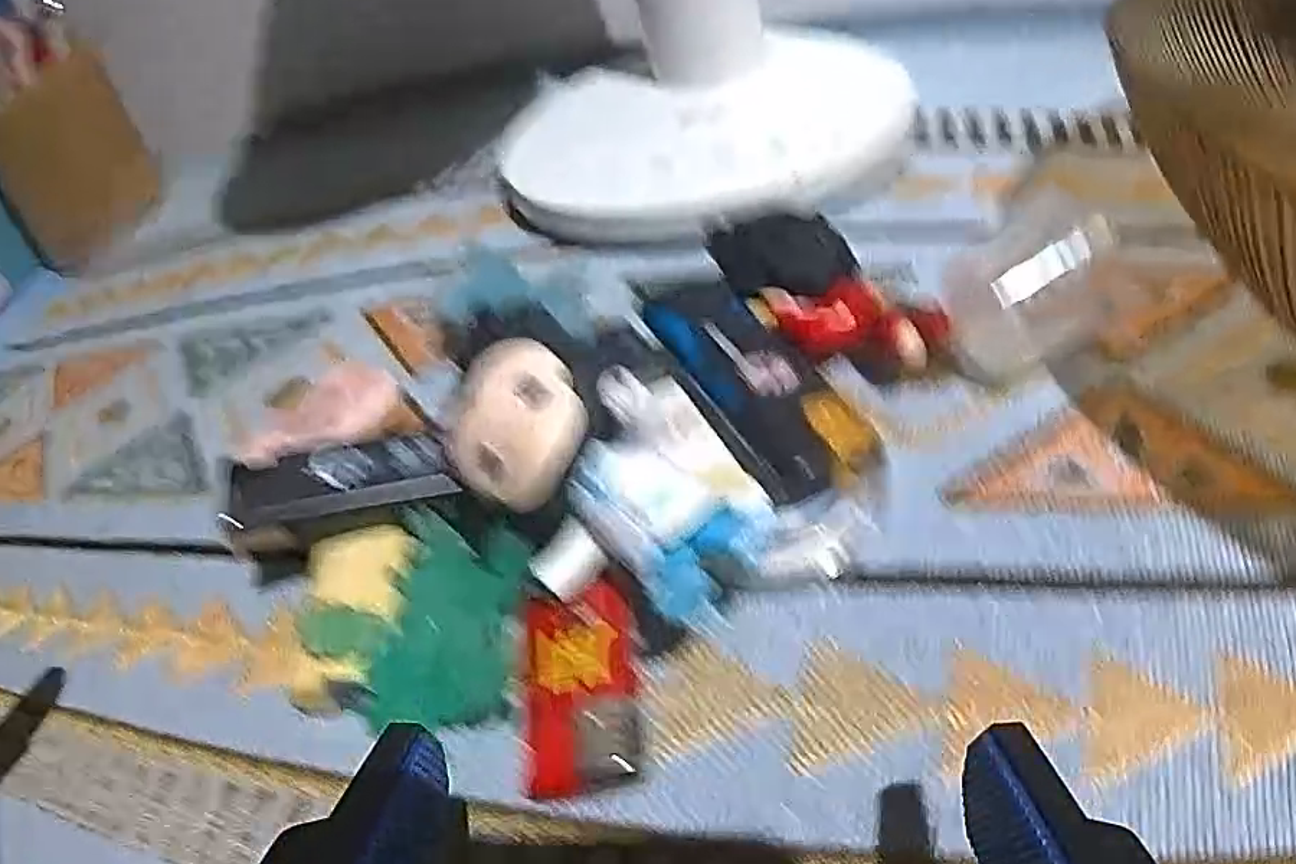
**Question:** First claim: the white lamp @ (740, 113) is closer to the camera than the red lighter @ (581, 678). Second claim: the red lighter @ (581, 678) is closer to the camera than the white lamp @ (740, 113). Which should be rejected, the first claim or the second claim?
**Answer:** the first claim

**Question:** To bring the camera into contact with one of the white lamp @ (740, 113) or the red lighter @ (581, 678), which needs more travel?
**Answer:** the white lamp

